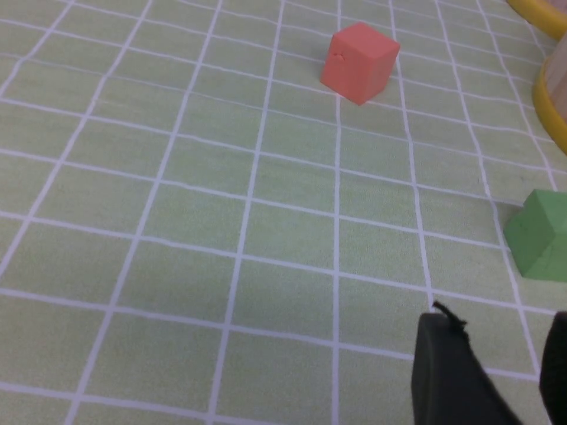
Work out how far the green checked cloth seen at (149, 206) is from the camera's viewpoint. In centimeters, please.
26.3 cm
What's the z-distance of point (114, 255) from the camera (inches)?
9.4 in
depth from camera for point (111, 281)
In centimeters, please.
22.8 cm
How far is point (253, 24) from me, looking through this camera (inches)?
16.3 in
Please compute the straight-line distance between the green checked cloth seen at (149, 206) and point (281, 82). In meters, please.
0.148 m
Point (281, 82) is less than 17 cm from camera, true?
no
